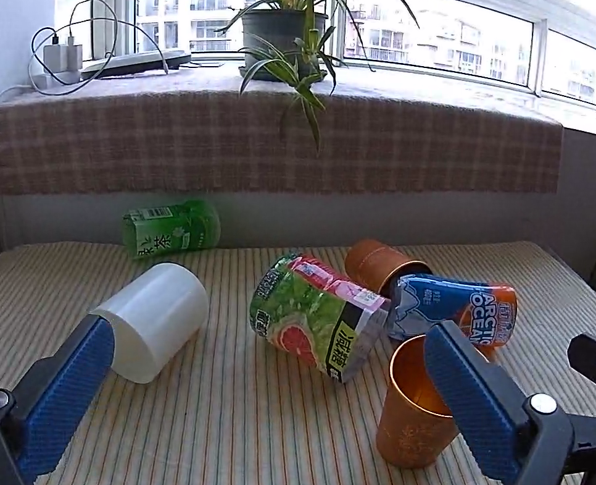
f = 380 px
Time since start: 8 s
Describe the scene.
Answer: Several cups and packaged containers lie on a striped cloth below a windowsill, with two blue gripper pads at the sides of the view. A potted plant and a device with cables sit on the sill. Buildings are visible through the windows.
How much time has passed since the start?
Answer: 8 seconds
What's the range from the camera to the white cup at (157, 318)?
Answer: 27.2 cm
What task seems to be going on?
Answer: The gripper seems to be open and approaching the cups and containers, perhaps to pick one up.
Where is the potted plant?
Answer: The potted plant is on the windowsill, in front of the window.
